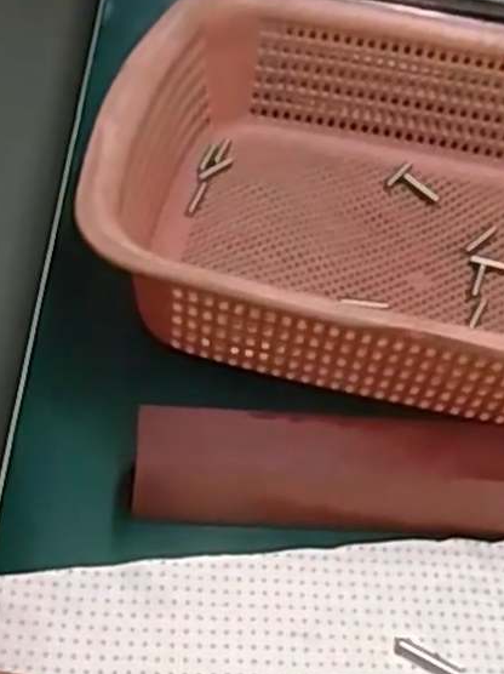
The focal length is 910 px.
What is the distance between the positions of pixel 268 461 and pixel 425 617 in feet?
0.258

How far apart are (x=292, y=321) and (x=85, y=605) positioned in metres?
0.126

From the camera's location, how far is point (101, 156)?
0.351 m

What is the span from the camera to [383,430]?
1.078 feet

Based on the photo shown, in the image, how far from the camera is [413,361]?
1.136 feet

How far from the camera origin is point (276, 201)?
1.509 ft

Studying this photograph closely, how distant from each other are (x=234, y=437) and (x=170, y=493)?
0.033 m

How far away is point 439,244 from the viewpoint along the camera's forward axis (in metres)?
0.467

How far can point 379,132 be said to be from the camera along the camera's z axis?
497mm

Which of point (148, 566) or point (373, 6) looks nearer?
point (148, 566)

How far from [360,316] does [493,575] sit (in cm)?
11.3

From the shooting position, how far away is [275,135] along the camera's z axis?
49.4cm

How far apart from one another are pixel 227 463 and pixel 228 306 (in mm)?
59

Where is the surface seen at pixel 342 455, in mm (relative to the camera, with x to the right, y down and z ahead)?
(33, 43, 329)

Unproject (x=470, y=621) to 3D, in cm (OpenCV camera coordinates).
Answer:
(7.8, 10.2, 32.8)

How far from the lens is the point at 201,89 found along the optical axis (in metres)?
0.463

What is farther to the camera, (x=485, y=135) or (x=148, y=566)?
(x=485, y=135)

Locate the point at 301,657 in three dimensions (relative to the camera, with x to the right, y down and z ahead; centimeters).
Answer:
(1.7, 10.9, 31.1)

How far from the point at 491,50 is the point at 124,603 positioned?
1.064 feet

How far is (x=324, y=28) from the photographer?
1.521 ft

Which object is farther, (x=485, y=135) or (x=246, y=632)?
(x=485, y=135)
